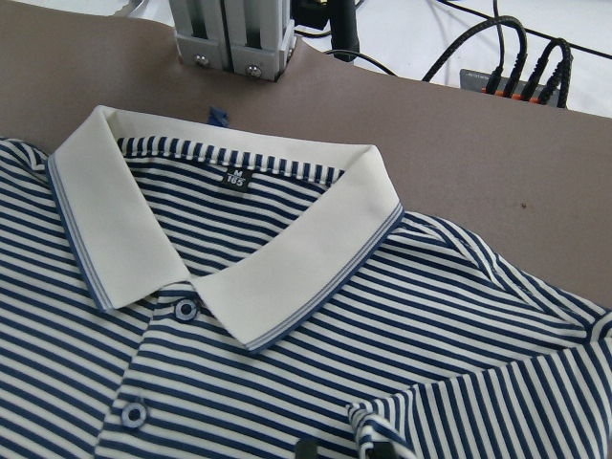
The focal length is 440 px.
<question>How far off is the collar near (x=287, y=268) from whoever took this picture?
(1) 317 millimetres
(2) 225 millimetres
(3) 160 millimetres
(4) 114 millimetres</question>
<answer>2</answer>
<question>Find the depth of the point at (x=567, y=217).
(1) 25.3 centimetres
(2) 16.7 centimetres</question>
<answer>1</answer>
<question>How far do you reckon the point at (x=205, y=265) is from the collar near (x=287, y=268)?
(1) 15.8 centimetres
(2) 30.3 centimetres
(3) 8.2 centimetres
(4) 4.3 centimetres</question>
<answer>4</answer>
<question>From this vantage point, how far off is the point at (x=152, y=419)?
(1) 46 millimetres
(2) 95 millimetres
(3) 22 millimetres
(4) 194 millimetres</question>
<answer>4</answer>
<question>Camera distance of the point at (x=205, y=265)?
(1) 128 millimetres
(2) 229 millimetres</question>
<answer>2</answer>
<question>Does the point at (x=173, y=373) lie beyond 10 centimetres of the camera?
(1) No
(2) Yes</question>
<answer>2</answer>
